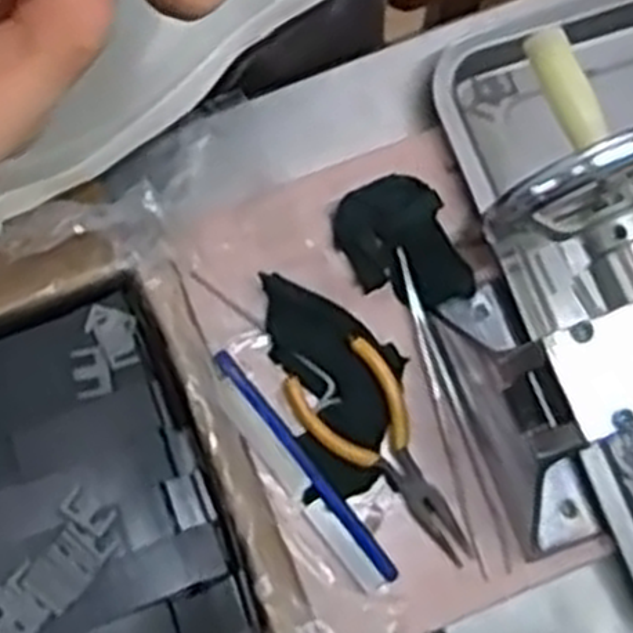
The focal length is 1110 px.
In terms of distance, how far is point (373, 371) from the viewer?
598 mm

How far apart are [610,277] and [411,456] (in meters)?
0.15

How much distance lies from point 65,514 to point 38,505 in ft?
0.05

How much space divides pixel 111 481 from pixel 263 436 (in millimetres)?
94

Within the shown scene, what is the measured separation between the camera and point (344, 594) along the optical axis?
0.58 meters

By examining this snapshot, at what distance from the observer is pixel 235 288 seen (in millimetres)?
613

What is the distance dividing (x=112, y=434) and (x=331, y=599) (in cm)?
13.9

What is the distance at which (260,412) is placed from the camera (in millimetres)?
594

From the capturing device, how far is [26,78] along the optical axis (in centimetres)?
18.5

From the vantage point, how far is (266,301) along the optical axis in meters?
0.61

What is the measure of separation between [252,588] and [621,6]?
415mm

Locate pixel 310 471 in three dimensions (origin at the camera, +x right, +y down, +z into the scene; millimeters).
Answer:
(-4, 80, 587)

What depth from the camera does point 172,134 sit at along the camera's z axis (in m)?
0.63

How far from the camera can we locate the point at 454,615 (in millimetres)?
586

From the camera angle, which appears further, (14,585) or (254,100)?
(254,100)

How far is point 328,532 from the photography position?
586 mm

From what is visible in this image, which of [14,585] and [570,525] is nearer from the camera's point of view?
[14,585]

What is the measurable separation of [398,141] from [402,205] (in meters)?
0.04

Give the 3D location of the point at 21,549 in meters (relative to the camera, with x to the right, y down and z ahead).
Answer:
(-0.140, 0.109, 0.522)

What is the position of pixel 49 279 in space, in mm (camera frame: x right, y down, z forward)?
(-136, -19, 552)

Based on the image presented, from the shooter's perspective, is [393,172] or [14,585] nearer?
[14,585]
